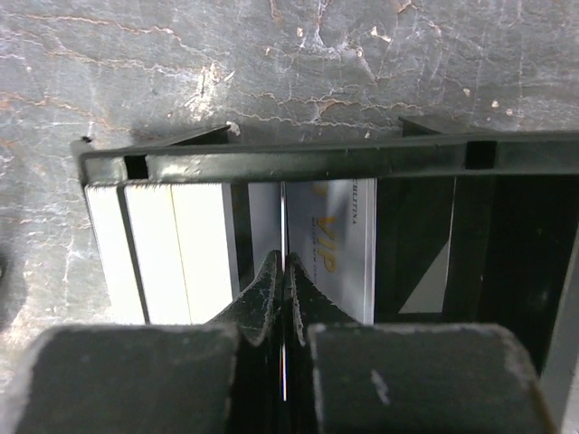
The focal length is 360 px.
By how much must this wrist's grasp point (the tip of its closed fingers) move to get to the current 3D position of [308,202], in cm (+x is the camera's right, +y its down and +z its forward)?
(1.1, -2.5, 0.6)

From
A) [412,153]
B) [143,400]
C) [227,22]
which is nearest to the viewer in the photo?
[143,400]

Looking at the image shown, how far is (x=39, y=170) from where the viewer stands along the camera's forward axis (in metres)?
0.188

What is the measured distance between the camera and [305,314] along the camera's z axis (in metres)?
0.084

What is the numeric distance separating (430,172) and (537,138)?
0.025 m

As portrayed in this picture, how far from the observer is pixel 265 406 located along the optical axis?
0.061 meters

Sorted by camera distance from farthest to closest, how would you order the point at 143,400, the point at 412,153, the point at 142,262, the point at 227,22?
1. the point at 227,22
2. the point at 142,262
3. the point at 412,153
4. the point at 143,400

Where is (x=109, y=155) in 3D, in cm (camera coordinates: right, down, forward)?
(-4.9, -1.7, 9.7)

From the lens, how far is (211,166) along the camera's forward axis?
3.74 inches

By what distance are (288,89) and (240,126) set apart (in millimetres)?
28

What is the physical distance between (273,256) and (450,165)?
0.244 ft

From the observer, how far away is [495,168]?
0.085 meters

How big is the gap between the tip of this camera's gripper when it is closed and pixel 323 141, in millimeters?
59

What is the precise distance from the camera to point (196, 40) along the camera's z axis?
0.158 metres

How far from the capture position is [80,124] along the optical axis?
17.7cm

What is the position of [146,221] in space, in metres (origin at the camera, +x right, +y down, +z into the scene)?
(-0.051, 0.001, 0.127)

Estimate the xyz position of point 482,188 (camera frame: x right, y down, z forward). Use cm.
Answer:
(8.7, -1.3, 15.7)

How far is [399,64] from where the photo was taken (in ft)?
0.498

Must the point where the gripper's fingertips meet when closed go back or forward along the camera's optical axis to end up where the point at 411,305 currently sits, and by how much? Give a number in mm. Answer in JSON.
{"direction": "forward", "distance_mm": 34}

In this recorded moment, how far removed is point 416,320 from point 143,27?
196mm

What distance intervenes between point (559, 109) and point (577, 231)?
0.091 m

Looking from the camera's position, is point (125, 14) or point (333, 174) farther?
point (125, 14)

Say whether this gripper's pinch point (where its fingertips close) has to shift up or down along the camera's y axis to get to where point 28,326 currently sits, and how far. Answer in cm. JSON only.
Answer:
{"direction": "down", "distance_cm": 5.3}

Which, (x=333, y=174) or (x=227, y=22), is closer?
(x=333, y=174)

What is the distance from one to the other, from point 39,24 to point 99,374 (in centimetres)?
19.5

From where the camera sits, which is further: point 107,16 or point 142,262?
point 107,16

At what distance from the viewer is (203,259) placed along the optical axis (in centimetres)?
13.4
